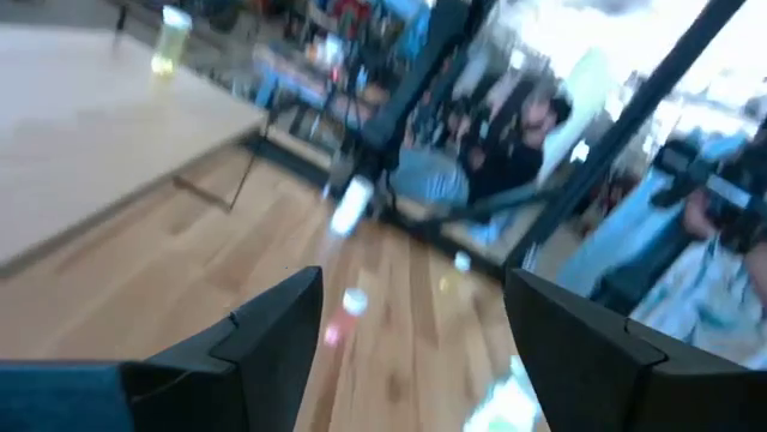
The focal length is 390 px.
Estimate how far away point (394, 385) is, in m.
0.430
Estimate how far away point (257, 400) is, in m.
0.063
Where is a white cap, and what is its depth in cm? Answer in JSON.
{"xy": [355, 298], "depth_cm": 41.4}
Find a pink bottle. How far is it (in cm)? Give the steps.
Position in the image: (339, 329)
Endpoints: (331, 346), (360, 290)
Apparent span = sqrt((360 - 331)**2 + (346 - 290)**2) = 63 px
Real span ~ 7.3 cm
Depth = focal length * real span / apparent span = 390 * 7.3 / 63 = 45.2 cm
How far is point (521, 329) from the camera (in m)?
0.097
